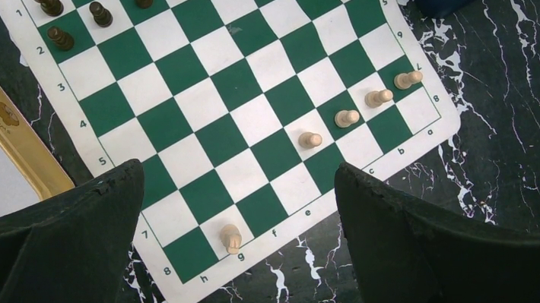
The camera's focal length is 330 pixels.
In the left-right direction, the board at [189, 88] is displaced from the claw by 0.046 m to the left.
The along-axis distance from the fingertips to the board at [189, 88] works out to 0.137 m.
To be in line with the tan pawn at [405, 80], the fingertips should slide 0.158 m to the right.
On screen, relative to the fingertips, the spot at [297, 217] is lower.
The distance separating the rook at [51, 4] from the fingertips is 0.239 m.
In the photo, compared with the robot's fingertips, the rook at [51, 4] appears higher.
